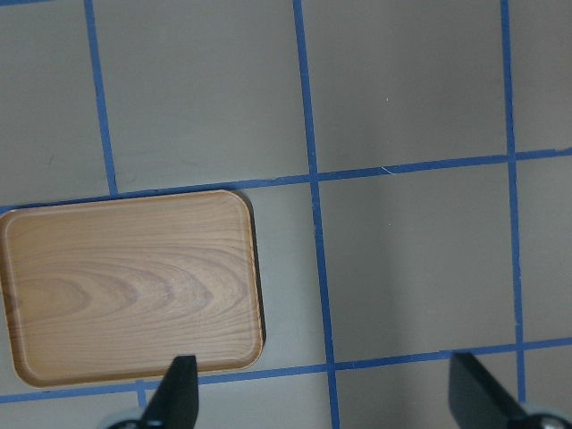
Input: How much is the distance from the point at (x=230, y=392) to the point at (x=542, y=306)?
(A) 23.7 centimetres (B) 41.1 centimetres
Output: (B) 41.1 centimetres
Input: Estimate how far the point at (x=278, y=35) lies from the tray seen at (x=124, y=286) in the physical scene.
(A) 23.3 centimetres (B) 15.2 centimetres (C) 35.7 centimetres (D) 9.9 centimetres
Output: (C) 35.7 centimetres
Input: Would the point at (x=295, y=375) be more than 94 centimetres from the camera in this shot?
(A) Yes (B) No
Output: (B) No
